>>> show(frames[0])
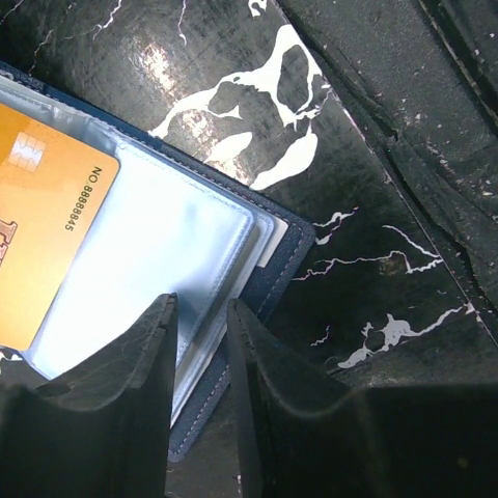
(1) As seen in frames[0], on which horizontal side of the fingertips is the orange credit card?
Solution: left
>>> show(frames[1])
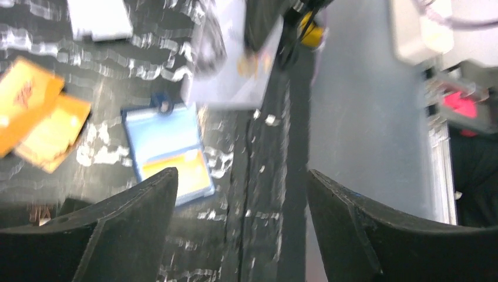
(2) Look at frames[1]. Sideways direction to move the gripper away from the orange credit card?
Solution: right
